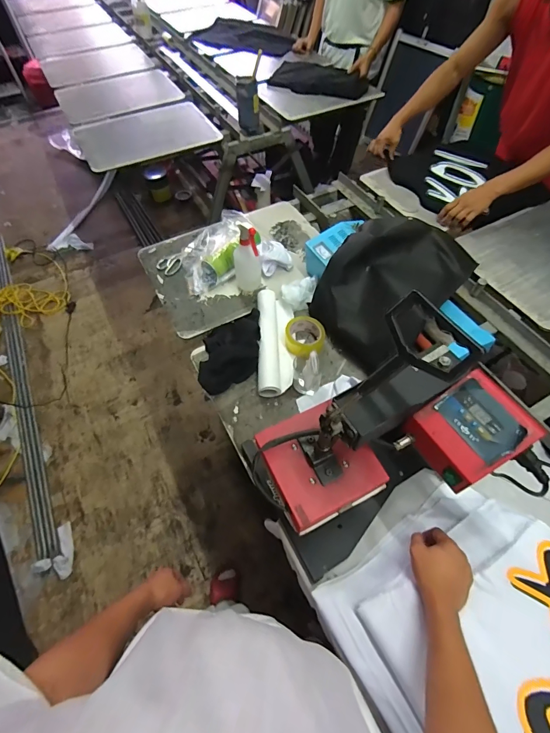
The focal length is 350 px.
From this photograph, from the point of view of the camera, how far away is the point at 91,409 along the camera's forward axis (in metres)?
1.689

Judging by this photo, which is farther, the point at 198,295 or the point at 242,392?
the point at 198,295

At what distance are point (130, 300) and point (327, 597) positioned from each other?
1.879 meters

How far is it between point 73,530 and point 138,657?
4.406 feet

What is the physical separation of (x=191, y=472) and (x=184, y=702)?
130.7 centimetres

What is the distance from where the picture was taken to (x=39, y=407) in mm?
1661

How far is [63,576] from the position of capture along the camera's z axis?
1.310 meters

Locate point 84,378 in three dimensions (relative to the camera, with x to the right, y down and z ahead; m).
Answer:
(-0.958, 0.060, 1.774)

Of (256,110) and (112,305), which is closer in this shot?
(256,110)

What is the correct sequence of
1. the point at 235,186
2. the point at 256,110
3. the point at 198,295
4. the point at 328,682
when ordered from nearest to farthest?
the point at 328,682 < the point at 198,295 < the point at 256,110 < the point at 235,186

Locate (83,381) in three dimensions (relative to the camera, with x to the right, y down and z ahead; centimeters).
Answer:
(-95.8, 7.7, 176.4)

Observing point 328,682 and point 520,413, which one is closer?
point 328,682

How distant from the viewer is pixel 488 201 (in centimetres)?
110.0

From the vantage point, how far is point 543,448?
0.791 metres

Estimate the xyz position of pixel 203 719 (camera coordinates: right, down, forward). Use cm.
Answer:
(-5.0, 24.5, 24.5)

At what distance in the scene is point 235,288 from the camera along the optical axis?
103.9 cm

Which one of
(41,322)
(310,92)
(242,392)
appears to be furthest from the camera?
(41,322)

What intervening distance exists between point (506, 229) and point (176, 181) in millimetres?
2150

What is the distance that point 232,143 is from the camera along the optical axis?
1514 mm

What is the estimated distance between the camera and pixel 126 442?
1604 mm

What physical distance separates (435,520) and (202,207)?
8.192 ft

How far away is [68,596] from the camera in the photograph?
1292mm

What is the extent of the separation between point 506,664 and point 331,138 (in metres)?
2.766
